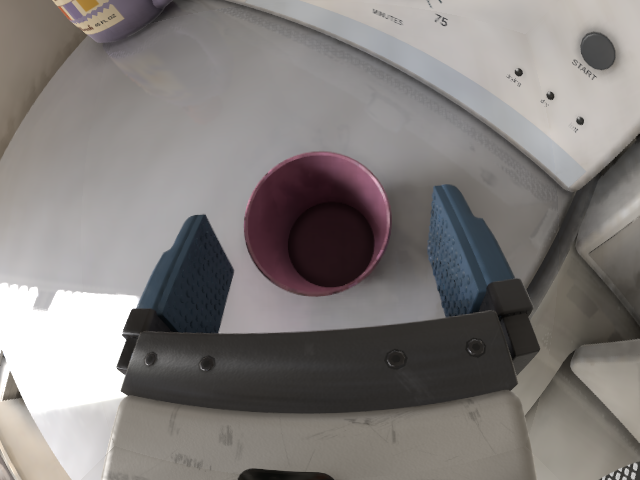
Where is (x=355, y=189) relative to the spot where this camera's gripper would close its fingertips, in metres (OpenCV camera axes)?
(0.019, -0.025, 0.034)

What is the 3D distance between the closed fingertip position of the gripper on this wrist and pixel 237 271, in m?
0.093

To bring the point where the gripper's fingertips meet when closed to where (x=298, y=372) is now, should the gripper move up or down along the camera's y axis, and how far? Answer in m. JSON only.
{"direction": "down", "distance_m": 0.031}

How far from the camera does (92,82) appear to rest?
0.283 m

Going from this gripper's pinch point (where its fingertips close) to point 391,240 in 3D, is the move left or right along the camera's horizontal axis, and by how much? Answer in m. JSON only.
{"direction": "right", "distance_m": 0.045}

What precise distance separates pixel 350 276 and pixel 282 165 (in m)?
0.082

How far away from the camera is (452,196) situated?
10.4 cm

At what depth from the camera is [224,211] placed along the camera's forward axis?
21.1 centimetres

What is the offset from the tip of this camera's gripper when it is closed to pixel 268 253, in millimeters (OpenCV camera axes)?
(-28, 10, 27)

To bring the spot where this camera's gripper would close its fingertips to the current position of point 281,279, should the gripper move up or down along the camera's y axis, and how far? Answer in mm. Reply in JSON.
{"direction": "down", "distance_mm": 22}

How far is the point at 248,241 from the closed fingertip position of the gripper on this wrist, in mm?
34

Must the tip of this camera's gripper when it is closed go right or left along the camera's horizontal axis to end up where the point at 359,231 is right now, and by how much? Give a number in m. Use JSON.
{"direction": "right", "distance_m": 0.025}

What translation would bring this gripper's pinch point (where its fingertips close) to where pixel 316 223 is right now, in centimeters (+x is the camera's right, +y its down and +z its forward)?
(-0.3, -0.8, 6.6)

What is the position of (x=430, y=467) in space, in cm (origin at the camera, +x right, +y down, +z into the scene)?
(1.9, 4.0, 4.1)

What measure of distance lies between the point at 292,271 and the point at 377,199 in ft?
0.230

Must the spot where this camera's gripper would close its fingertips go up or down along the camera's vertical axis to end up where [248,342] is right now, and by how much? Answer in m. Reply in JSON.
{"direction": "down", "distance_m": 0.027}

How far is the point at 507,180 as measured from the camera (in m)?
0.185

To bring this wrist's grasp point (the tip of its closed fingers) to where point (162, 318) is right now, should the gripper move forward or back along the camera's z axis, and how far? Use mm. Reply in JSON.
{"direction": "back", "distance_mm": 43}

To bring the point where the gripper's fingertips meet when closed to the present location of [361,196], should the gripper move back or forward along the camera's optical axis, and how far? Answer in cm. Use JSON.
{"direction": "forward", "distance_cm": 3.7}

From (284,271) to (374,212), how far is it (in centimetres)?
5.9
